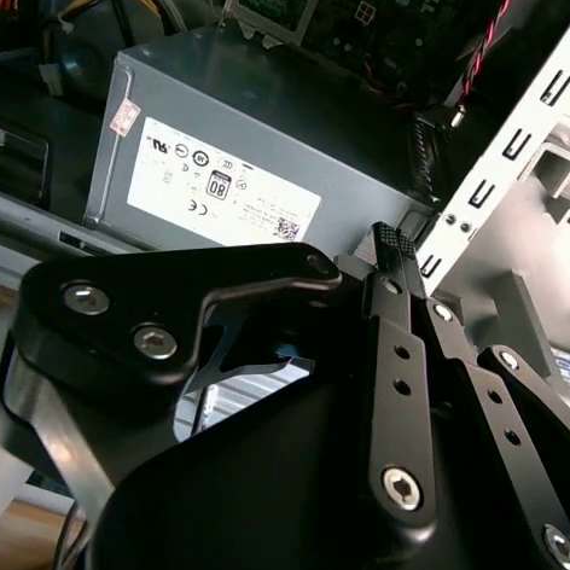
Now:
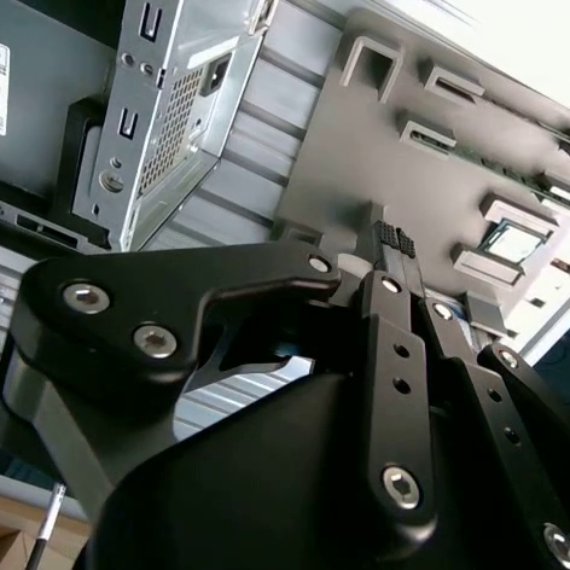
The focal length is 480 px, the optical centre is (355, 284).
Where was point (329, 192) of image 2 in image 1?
[472, 263]
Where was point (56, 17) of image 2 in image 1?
[370, 174]
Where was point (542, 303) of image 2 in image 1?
out of view
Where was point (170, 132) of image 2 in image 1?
hidden
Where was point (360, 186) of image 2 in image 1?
[505, 260]
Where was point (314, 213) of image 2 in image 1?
[455, 280]
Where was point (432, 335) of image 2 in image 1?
on the gripper
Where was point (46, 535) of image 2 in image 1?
hidden
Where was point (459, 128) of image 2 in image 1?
out of view
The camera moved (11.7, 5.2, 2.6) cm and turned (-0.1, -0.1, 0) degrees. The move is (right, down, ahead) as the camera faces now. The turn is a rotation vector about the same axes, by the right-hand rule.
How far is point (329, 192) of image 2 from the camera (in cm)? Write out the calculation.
Same point in image 1: (472, 263)
Lens distortion: small
Without the rotation = (472, 263) rotated by (0.1, 0.1, 0) degrees = (473, 262)
Shift in x = 473 - 329 = 144 px
Pixels from centre = 473 - 355 = 118 px
Depth = (focal length × move right - pixels from centre × move ahead) / shift = (480 × 11.7 - 118 × 2.6) / 144 = (5616 - 306.8) / 144 = 5309.2 / 144 = 36.9 cm
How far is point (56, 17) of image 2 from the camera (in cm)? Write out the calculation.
Same point in image 1: (370, 174)
Lens distortion: small
Without the rotation = (370, 174) rotated by (0.1, 0.1, 0) degrees = (371, 173)
Shift in x = 371 - 56 = 315 px
Pixels from centre = 371 - 355 = 16 px
Depth = (focal length × move right - pixels from centre × move ahead) / shift = (480 × 11.7 - 16 × 2.6) / 315 = (5616 - 41.6) / 315 = 5574.4 / 315 = 17.7 cm
